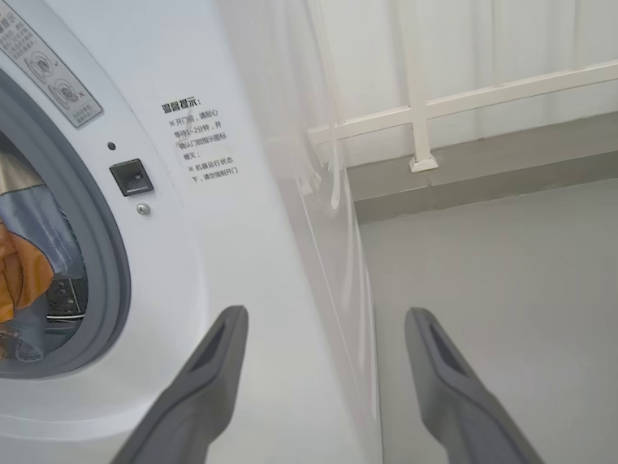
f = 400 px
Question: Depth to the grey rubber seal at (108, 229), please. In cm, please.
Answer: The camera is 27.6 centimeters from the grey rubber seal at (108, 229).

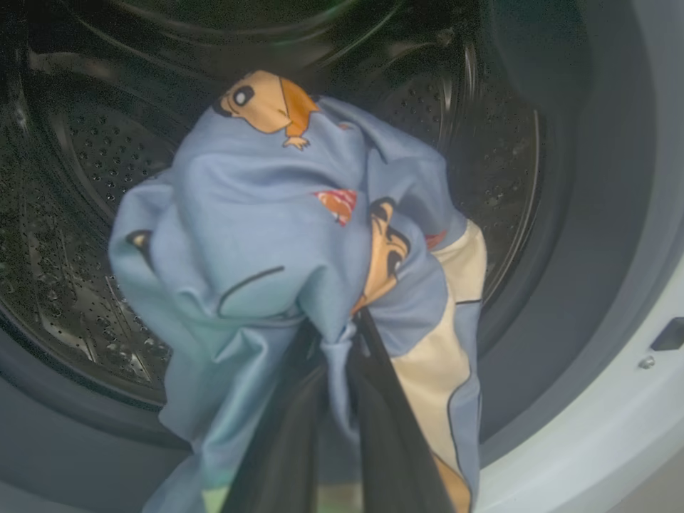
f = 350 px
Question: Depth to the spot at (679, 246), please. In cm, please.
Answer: The camera is 12.4 centimeters from the spot at (679, 246).

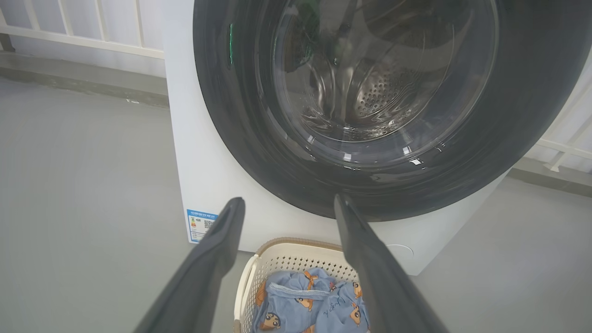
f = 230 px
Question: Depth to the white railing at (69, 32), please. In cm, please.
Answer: The camera is 97.7 centimeters from the white railing at (69, 32).

